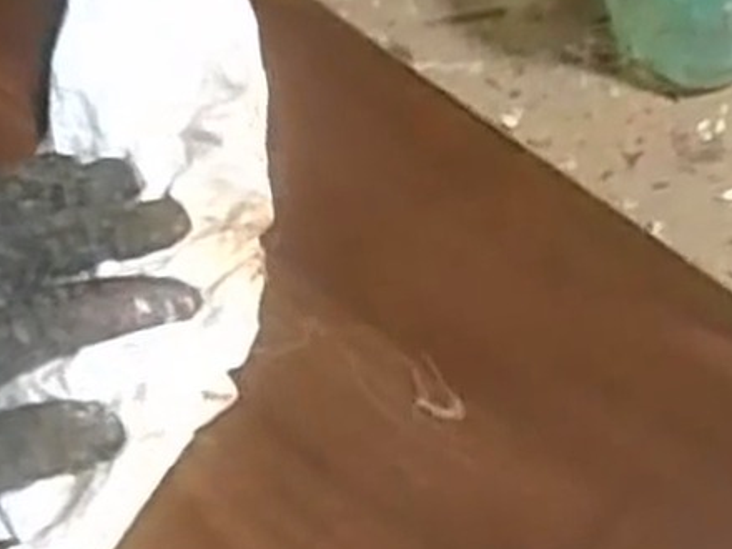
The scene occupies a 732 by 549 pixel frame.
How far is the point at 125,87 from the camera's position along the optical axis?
0.528 metres

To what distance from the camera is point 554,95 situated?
58.2cm

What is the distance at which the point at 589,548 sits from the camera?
45.8 cm

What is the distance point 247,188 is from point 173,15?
0.073 meters

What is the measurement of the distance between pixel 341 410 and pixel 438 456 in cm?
4.0

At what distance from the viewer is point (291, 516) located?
0.478 metres

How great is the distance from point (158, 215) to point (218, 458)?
0.309 feet

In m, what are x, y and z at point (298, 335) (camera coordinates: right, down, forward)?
(-0.025, 0.023, 0.500)

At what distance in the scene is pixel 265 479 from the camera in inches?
19.10

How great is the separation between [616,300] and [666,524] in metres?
0.086

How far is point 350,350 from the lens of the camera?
494 mm

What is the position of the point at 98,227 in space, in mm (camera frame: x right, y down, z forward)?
(-96, -16, 502)

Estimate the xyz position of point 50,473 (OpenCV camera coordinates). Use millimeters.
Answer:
(-110, 71, 479)

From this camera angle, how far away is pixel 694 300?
480 millimetres

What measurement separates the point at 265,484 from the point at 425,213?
120mm

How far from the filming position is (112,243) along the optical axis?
1.647ft

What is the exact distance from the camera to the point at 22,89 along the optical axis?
55.5cm
